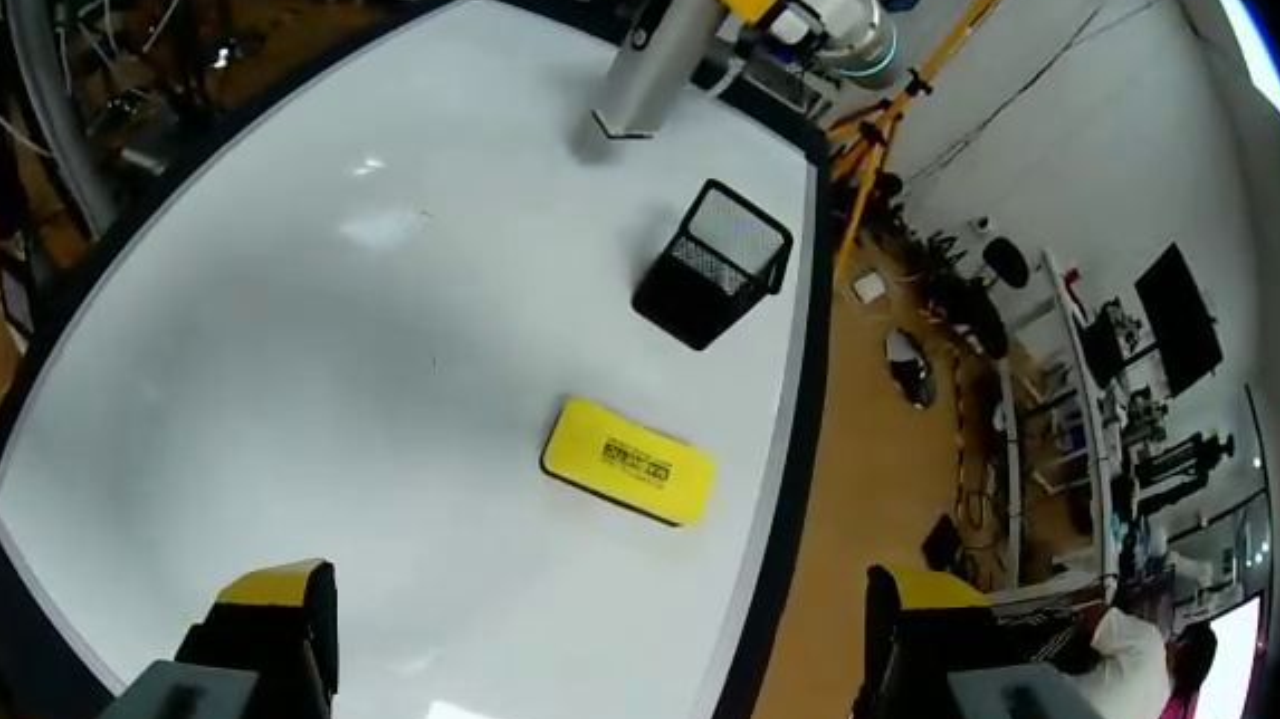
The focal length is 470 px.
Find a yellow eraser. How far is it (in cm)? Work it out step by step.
Position in the image: (626, 463)
Edge pixels: (554, 430), (707, 499)
Apparent span = sqrt((707 - 554)^2 + (499 - 430)^2) = 168 px
Actual span ≈ 10.8 cm
Distance from the camera = focal length * actual span / apparent span = 470 * 10.8 / 168 = 30.2 cm
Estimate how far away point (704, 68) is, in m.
0.614
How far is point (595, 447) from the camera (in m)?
0.289
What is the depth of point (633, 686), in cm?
25.1
